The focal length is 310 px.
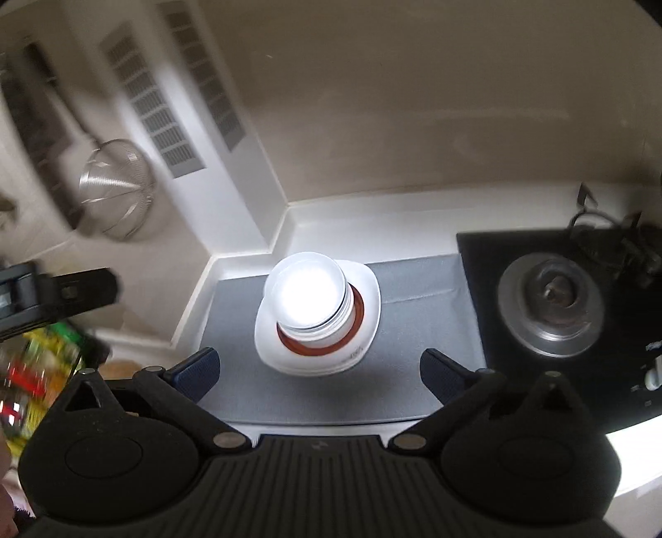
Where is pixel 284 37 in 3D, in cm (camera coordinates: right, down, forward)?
(-7.4, -40.5, 39.4)

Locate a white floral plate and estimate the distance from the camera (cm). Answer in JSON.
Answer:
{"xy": [368, 290], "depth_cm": 49.7}

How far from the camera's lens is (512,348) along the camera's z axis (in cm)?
39.1

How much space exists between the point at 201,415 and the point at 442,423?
0.058 metres

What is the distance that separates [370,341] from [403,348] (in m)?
0.058

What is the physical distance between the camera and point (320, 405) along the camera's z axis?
428 millimetres

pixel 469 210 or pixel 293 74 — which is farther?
pixel 469 210

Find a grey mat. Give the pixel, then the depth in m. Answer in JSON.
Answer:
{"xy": [418, 298], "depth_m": 0.496}

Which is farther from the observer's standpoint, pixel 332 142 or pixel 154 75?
pixel 332 142

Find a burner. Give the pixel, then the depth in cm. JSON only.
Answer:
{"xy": [550, 308], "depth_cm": 37.2}

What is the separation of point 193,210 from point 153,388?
55.0cm

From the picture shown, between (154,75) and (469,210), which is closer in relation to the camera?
(154,75)

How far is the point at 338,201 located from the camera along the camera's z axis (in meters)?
0.649

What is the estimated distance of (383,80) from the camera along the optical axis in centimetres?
43.5

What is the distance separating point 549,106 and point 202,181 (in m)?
0.650

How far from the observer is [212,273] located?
634 mm

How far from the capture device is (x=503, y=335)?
16.07 inches

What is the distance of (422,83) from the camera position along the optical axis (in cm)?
42.5

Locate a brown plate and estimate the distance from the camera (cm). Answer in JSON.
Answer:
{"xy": [360, 315], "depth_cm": 48.4}

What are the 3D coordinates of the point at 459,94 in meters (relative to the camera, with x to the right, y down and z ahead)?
(0.225, -0.317, 0.424)

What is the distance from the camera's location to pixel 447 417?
6.5 centimetres

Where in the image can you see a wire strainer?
(118, 195)
